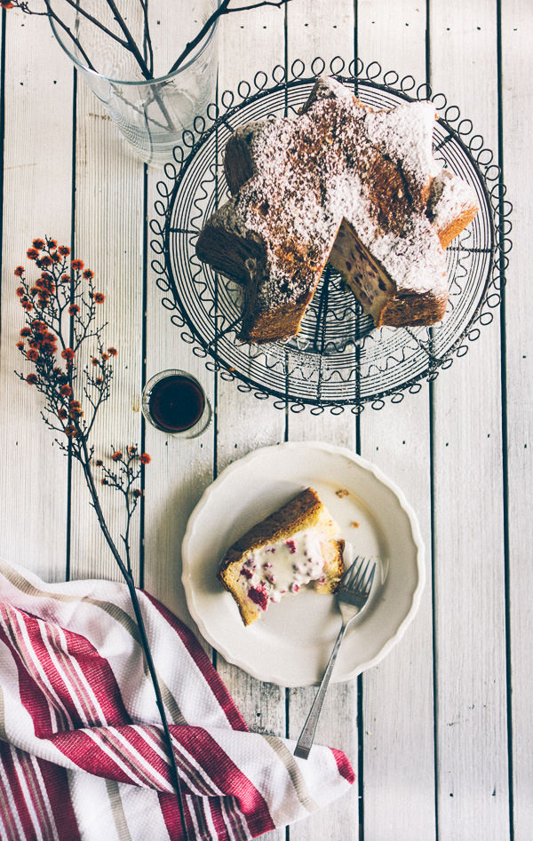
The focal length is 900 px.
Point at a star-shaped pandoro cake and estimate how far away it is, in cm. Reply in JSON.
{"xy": [338, 213], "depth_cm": 66.0}
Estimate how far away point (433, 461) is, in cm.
80.8
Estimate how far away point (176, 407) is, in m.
0.790
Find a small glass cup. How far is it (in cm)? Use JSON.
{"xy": [176, 404], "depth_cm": 79.0}
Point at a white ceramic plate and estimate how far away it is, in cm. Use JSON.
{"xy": [308, 611], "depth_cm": 78.8}
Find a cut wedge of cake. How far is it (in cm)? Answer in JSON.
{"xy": [284, 557], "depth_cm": 76.0}
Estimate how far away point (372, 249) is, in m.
0.660
